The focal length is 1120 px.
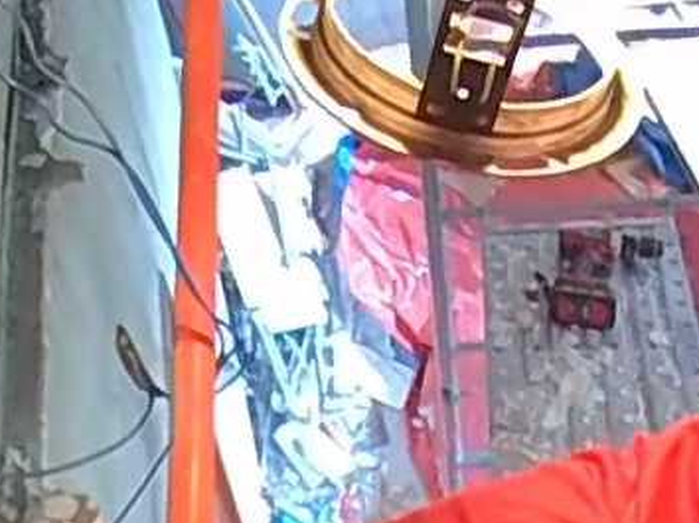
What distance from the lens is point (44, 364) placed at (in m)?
1.425

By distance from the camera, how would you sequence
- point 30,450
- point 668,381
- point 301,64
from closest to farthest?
point 301,64 → point 30,450 → point 668,381

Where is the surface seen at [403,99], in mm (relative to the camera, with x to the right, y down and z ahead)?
(19, -57, 395)

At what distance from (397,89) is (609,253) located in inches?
72.45

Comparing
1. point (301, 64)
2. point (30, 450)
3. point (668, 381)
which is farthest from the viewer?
point (668, 381)

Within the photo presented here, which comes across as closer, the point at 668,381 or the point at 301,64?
the point at 301,64

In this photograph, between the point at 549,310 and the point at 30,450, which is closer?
the point at 30,450

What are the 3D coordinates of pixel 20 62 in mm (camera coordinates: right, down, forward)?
(-547, -334, 1903)

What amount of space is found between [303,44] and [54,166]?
4.197 ft

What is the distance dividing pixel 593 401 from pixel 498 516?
164.5 centimetres

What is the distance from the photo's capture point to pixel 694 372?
205.6cm

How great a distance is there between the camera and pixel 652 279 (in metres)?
2.165

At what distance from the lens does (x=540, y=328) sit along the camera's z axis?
2096mm

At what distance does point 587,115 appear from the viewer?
0.405 m

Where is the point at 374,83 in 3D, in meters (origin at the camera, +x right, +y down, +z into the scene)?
(0.009, -0.063, 0.398)

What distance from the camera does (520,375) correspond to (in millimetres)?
2000

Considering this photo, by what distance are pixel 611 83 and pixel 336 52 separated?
104 mm

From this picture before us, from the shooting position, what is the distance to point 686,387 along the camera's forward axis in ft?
6.640

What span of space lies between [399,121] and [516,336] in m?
1.736

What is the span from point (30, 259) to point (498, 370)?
860mm

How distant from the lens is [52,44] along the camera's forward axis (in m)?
2.013

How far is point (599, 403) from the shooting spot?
1988mm
